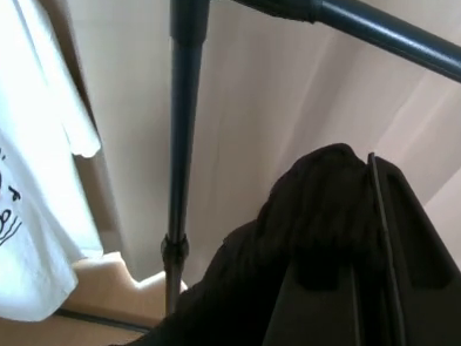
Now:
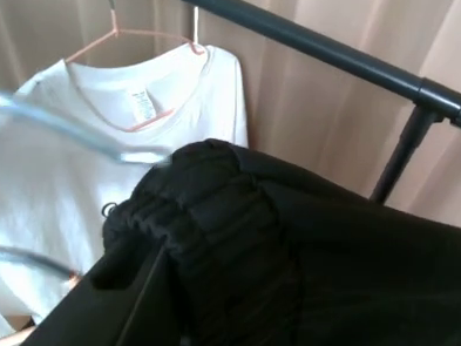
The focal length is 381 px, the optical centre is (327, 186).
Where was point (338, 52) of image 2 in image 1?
out of view
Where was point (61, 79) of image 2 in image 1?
out of view
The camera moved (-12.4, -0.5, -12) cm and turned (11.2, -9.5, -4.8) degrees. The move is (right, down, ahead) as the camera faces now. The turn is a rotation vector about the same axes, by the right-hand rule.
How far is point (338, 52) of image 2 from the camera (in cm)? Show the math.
Match in image 1: out of view, so can't triangulate
Estimated depth ≈ 33.8 cm
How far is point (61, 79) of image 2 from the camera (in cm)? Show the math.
Match in image 1: out of view, so can't triangulate
Estimated depth ≈ 45.5 cm
